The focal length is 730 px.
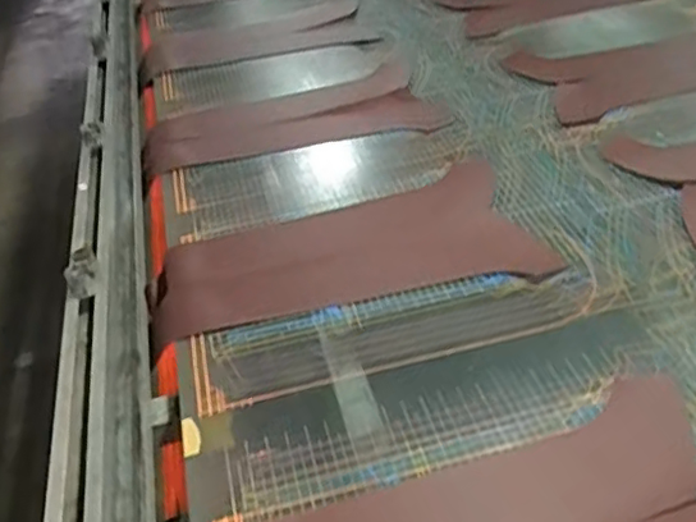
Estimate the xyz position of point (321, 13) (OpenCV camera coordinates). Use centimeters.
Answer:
(-6.2, -58.3, 171.9)

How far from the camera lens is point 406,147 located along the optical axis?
115.5 cm

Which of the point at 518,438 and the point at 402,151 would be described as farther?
the point at 402,151

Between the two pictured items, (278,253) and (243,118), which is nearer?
(278,253)

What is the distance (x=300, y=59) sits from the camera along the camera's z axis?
1.509 meters

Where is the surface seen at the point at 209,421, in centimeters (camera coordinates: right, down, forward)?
(-14.0, 16.1, 73.4)

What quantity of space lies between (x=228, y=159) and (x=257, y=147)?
2.15 inches

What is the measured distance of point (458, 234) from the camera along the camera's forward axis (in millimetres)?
933

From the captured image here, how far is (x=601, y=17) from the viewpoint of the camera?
5.072 feet

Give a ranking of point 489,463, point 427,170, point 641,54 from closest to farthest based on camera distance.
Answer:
point 489,463
point 427,170
point 641,54

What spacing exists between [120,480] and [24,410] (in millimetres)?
1065

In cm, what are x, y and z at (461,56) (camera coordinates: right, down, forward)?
(22.9, -41.3, 147.8)

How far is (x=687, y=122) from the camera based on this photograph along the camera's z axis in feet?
3.868

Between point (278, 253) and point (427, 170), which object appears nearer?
point (278, 253)

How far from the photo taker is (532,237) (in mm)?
934

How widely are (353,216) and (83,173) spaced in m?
0.441

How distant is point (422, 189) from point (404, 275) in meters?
0.215

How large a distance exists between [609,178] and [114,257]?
2.294 feet

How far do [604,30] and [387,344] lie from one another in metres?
1.009

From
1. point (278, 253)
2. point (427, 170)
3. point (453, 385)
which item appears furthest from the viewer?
point (427, 170)

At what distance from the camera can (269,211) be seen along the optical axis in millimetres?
1036

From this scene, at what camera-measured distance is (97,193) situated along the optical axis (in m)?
1.113

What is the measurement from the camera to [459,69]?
141.0 centimetres
